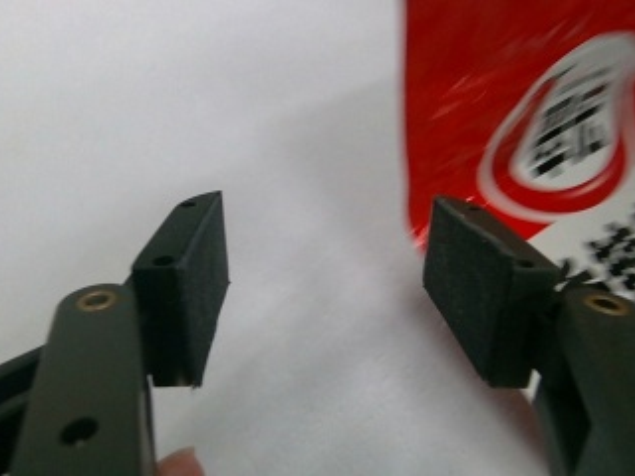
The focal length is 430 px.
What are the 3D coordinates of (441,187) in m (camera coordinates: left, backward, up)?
(-0.047, -0.168, 0.019)

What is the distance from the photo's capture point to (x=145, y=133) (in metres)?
0.204

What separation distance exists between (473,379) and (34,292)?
0.158m

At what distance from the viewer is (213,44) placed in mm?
253

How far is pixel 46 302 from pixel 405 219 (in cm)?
14.5

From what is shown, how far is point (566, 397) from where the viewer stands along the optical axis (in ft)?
0.243

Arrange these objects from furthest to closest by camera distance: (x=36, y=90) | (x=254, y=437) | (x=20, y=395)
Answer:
(x=36, y=90), (x=254, y=437), (x=20, y=395)

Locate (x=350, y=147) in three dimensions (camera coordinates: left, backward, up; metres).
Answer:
(-0.016, -0.213, 0.044)

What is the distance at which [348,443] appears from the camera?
0.438 feet

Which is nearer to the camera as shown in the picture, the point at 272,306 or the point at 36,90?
the point at 272,306

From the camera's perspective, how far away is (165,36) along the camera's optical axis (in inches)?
10.00

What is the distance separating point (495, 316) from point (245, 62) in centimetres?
21.3

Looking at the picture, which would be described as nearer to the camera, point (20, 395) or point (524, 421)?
point (20, 395)

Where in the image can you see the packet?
(572, 149)

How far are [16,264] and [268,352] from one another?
0.101m

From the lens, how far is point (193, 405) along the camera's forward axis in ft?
0.439

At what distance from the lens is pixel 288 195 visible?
0.190m

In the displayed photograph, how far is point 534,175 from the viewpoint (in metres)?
0.179
